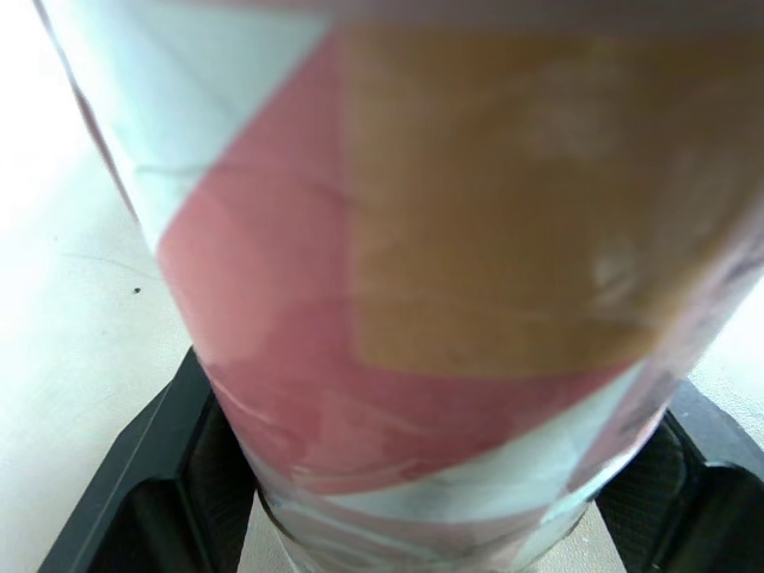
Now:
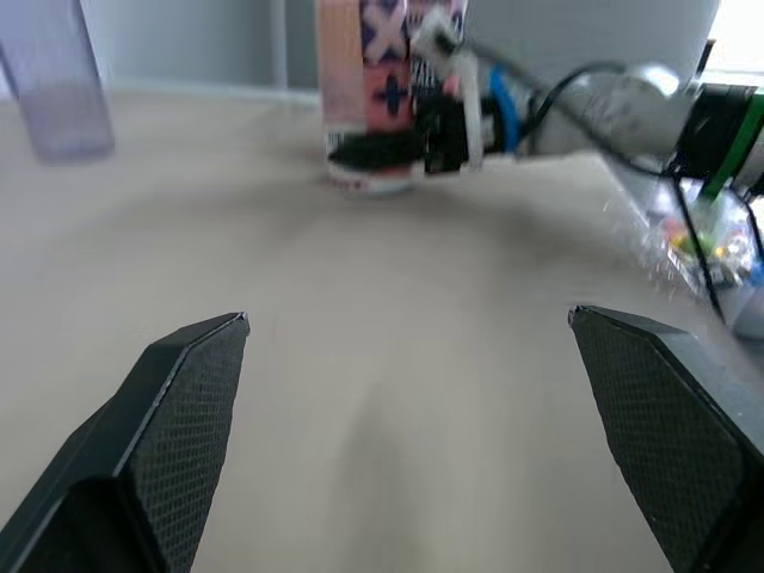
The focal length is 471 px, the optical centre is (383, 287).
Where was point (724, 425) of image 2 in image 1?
on the gripper
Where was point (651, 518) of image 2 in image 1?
on the gripper
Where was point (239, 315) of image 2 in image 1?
on the gripper
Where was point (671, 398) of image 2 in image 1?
on the gripper
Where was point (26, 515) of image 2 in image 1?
on the gripper
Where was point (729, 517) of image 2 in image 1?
on the gripper
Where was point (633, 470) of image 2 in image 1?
on the gripper
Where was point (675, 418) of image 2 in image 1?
on the gripper
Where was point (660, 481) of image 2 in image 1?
on the gripper
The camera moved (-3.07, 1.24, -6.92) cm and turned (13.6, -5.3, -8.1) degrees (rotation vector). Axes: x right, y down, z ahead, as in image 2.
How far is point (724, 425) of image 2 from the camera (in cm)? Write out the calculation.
Same point in image 1: it moves with the camera, so can't triangulate
Depth by eye ≈ 5.9 cm
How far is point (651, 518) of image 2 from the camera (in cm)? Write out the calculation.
Same point in image 1: it moves with the camera, so can't triangulate
Depth by eye ≈ 7.3 cm
